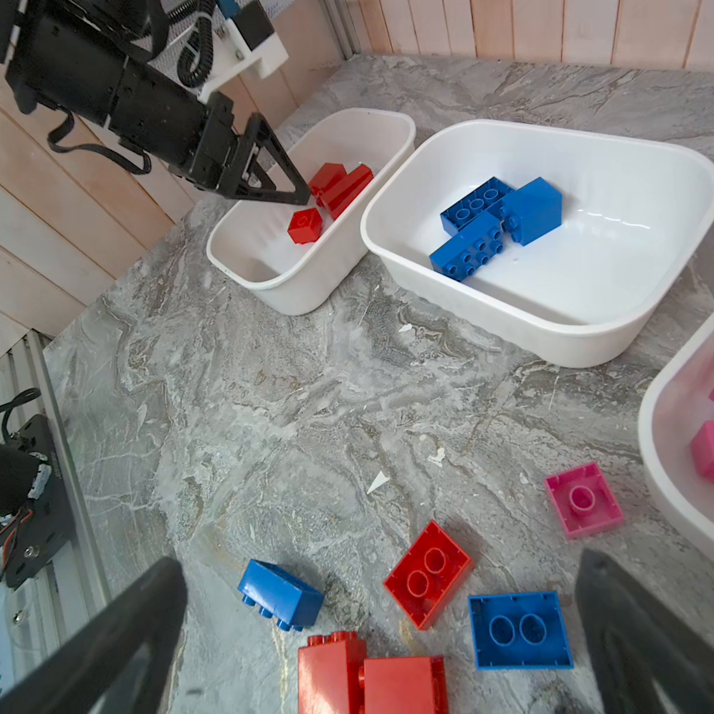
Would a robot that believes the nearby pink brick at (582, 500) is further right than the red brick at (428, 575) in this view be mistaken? No.
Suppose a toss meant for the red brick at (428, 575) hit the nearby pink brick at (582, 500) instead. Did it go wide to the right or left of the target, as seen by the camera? Right.
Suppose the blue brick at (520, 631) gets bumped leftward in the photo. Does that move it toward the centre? Yes.
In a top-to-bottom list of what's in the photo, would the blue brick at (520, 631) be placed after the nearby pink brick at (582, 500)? Yes.
